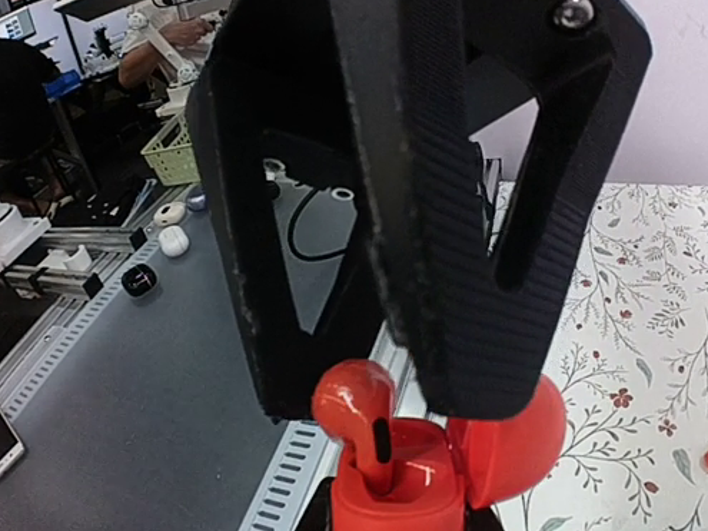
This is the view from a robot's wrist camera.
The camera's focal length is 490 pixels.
1. What's the distance to point (229, 324) from the camera position? Measure in centimetres. Round it. Leave out the unit.
52
2. Point (405, 454) vs point (579, 445), which is nearer the lens?
point (405, 454)
3. What's nearer the camera in this picture, point (611, 358) or point (672, 22)?
point (611, 358)
